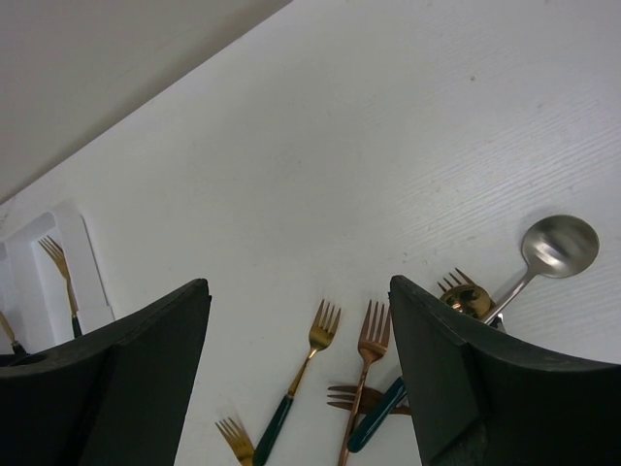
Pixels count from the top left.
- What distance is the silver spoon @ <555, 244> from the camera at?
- around 28.8 cm
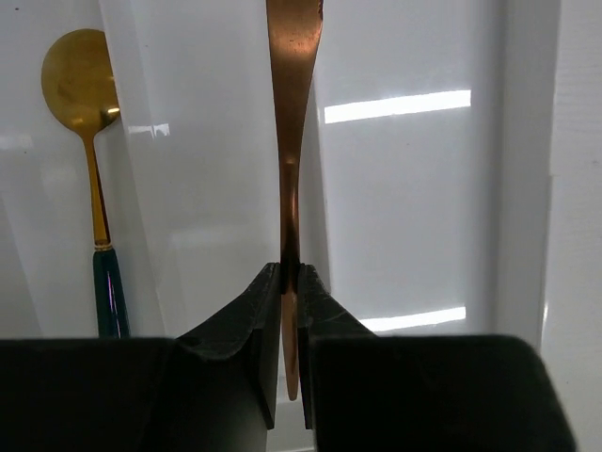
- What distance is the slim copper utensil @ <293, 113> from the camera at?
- around 11.1 cm
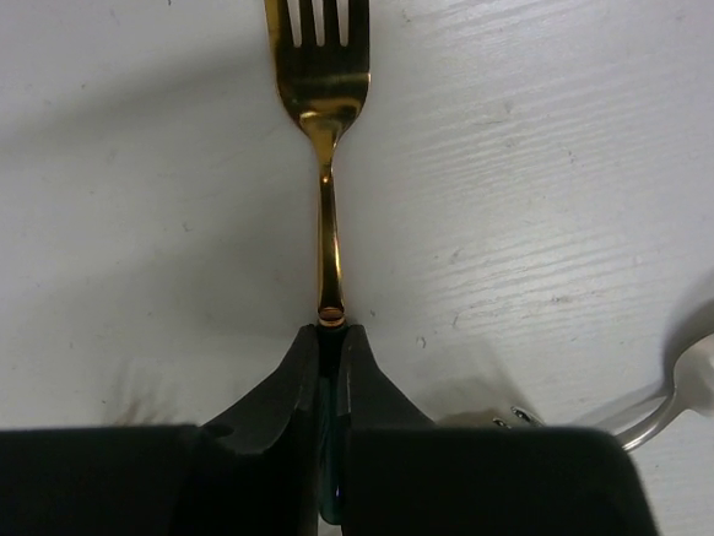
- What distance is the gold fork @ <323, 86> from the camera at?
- around 12.1 cm
